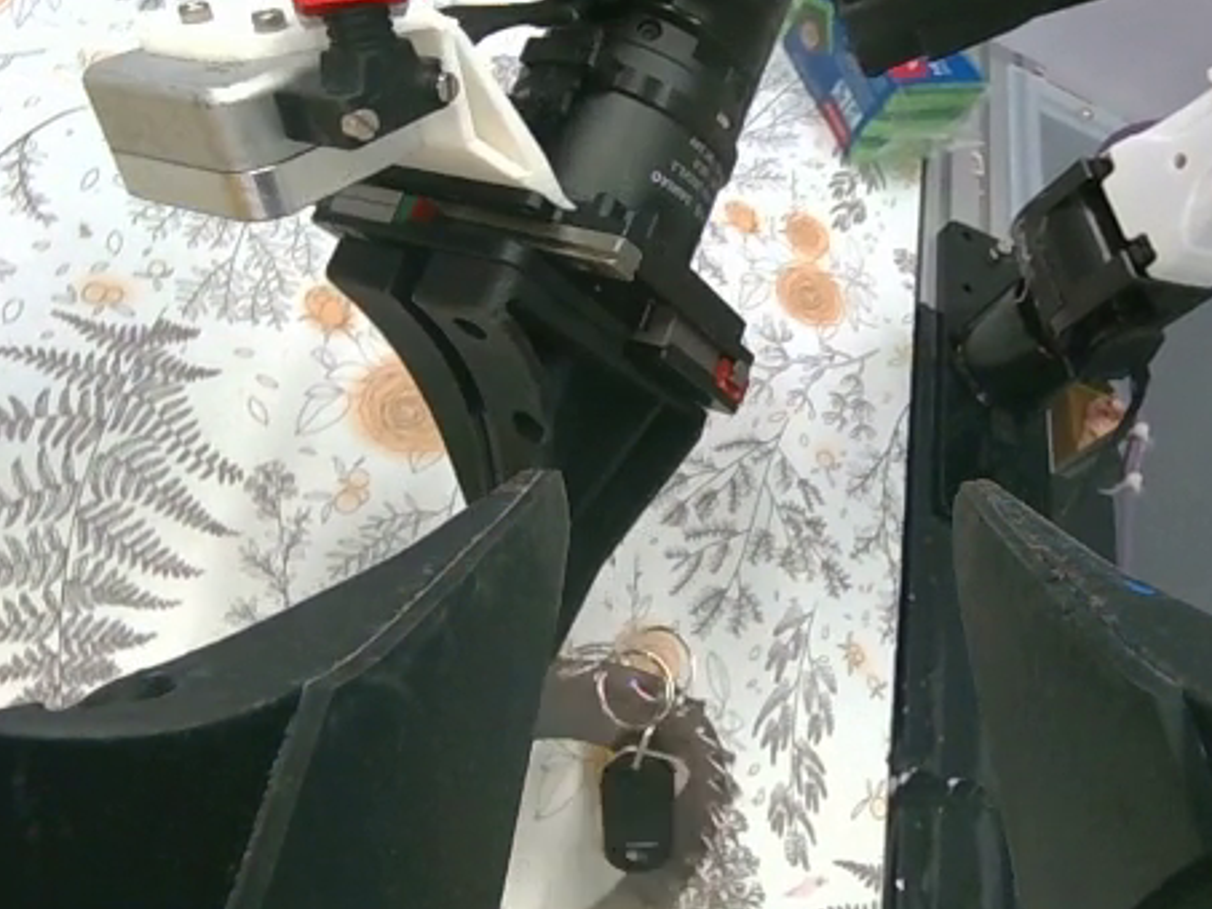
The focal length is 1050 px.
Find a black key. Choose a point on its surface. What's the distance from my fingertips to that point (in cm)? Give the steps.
Where the fingertips would meet: pixel (756, 502), depth ≈ 14.9 cm
Black key: pixel (635, 787), depth ≈ 37.1 cm
Forward = object depth - fingertip depth = 37.1 - 14.9 = 22.2 cm
Right of the fingertips ≈ -4.5 cm
Down from the fingertips ≈ 12.8 cm
Distance = √(forward² + right² + down²) = √(22.2² + (-4.5)² + 12.8²) = 26.0 cm
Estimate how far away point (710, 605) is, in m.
0.447
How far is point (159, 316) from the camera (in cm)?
40.4
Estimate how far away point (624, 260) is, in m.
0.212
